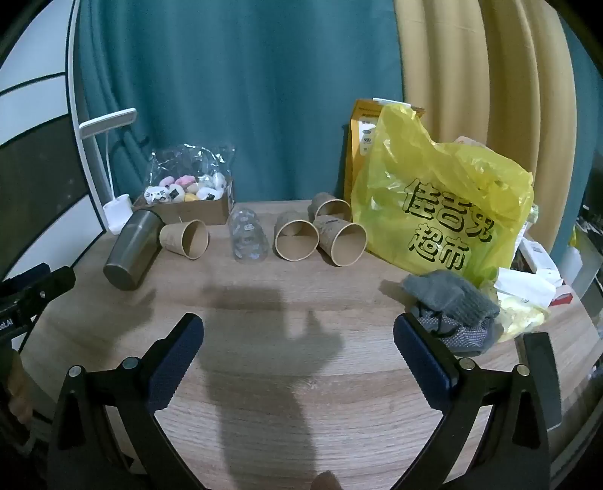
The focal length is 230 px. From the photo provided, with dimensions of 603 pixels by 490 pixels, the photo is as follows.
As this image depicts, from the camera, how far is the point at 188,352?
3.29 inches

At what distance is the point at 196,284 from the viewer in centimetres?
35.7

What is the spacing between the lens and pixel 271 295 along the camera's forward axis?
1.107ft

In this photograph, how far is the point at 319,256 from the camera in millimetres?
407

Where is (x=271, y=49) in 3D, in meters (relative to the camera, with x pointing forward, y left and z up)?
(0.368, 0.059, 0.427)

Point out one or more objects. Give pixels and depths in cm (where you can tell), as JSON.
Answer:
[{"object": "yellow plastic bag", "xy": [444, 203], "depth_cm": 31.5}, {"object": "brown paper cup", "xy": [185, 237], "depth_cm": 39.8}, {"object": "dark metal cup", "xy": [132, 250], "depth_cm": 33.2}, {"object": "round wooden table", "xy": [302, 301], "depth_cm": 32.5}, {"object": "clear plastic cup", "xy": [246, 237]}, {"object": "white desk lamp", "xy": [115, 211], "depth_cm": 49.3}]

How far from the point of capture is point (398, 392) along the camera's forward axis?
0.672ft

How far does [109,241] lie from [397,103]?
733 mm

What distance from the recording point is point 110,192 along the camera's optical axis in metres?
0.563

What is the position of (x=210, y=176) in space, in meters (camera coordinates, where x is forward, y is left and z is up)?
(0.506, 0.207, 0.167)

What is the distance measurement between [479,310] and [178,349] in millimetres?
298

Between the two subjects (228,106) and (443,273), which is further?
(228,106)

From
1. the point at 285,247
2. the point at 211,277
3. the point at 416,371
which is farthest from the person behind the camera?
the point at 285,247

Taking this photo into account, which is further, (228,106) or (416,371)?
(228,106)

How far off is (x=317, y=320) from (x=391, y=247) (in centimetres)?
17.8

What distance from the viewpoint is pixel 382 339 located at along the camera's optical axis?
26.5 cm

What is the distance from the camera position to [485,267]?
260 millimetres

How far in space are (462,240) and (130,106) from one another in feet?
2.575
